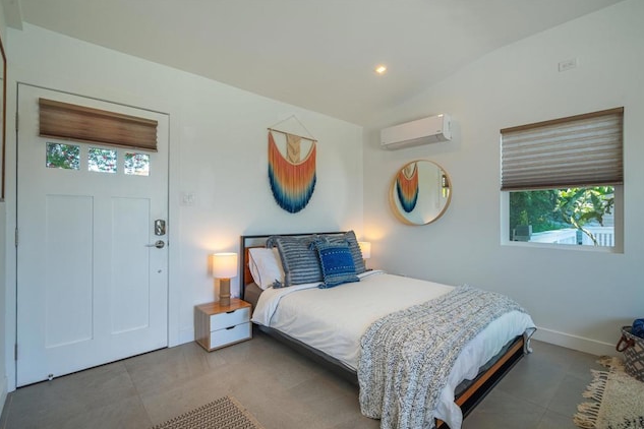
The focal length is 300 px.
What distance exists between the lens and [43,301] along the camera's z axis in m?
2.19

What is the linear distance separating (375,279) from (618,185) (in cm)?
229

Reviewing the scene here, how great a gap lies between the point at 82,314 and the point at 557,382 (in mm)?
3644

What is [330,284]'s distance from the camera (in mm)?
2854

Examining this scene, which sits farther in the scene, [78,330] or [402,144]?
[402,144]

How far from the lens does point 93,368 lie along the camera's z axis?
2.36 meters

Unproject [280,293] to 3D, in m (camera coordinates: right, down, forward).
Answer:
(-0.37, 0.70, 2.66)

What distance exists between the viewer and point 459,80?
3.47m

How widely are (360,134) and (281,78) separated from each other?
1.78 meters

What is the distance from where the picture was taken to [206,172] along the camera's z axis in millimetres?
2986

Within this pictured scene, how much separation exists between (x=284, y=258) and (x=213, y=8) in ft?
7.02

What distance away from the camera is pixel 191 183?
2.89 metres

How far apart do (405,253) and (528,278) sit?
4.60 feet

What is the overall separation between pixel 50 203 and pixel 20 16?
1278 millimetres

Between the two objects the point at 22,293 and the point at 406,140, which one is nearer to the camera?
the point at 22,293

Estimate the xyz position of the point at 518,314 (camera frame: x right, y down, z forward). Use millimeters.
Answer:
(1584, 808, 2400)

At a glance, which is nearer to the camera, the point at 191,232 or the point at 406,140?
the point at 191,232

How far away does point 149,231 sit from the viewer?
2661 millimetres

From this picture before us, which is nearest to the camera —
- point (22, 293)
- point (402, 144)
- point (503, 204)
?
point (22, 293)

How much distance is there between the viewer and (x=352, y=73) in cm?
327

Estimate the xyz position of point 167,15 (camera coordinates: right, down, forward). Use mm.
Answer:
(-1158, -1490, 2239)

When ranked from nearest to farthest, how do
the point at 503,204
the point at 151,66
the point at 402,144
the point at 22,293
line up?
the point at 22,293
the point at 151,66
the point at 503,204
the point at 402,144

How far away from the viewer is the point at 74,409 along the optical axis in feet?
6.14
